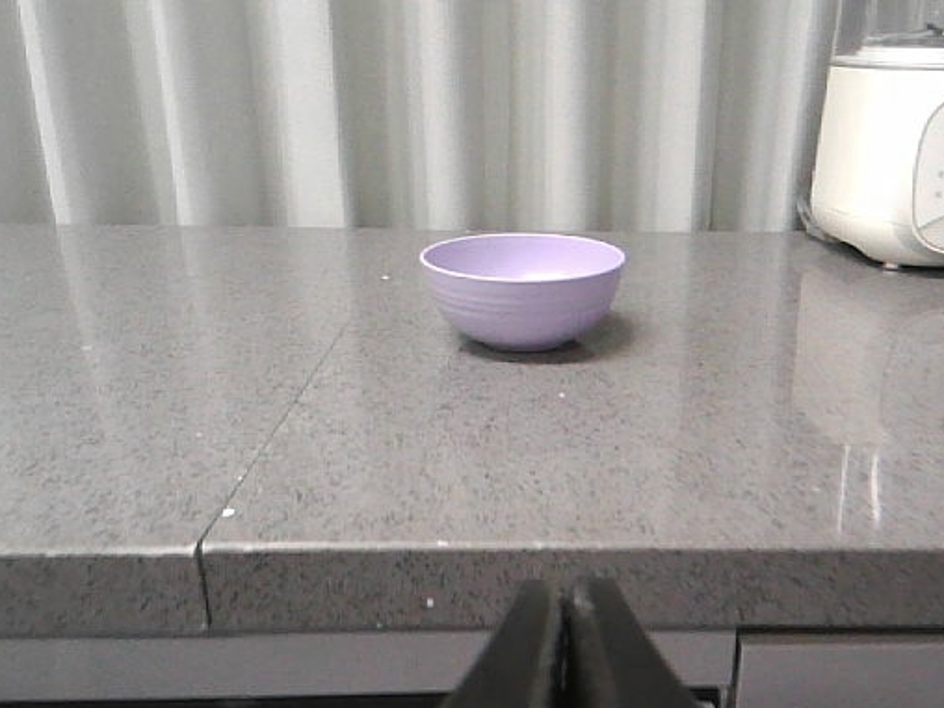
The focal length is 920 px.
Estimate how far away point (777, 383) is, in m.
0.550
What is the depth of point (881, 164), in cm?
77.0
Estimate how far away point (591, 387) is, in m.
0.539
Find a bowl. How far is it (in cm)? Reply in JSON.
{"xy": [515, 288], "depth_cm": 54.0}
